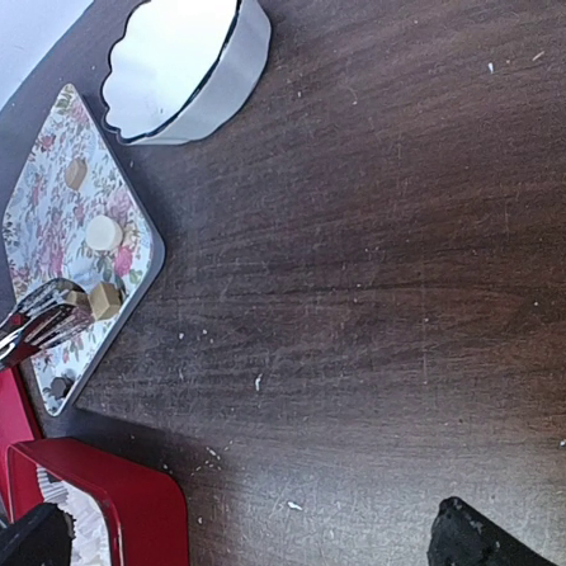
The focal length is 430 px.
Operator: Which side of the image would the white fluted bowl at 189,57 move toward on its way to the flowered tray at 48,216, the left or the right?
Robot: left
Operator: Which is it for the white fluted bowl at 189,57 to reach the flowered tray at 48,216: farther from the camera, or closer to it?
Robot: farther
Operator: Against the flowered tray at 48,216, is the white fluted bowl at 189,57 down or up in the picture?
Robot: up
